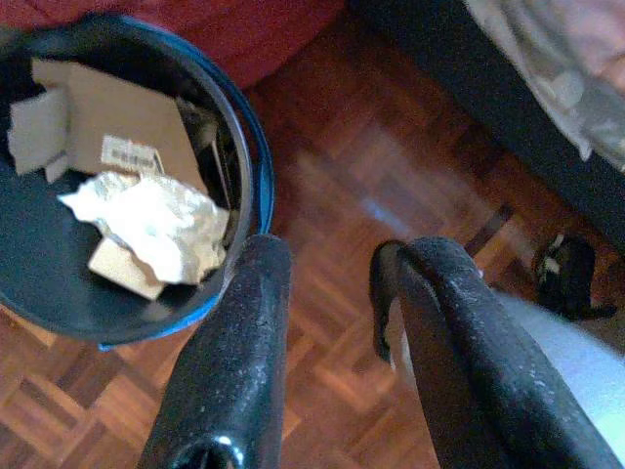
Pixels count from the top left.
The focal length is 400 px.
In terms of distance from the camera, does the point at (360, 393) exceed the round blue bin at (249, 186)?
Yes.
How far into the scene is the dark wooden parquet floor at (371, 196), counting from the camera?
24.4 inches.
What's the camera depth reading for the point at (618, 128)?
13.3 inches.
In this picture, how far from the camera is the point at (97, 177)?
17.5 inches.
What's farther from the viewpoint: the point at (85, 116) or the point at (51, 358)?
The point at (51, 358).
distance camera the point at (350, 151)
24.3 inches.
What is the distance between the camera and the point at (282, 247)?
3.8 inches.
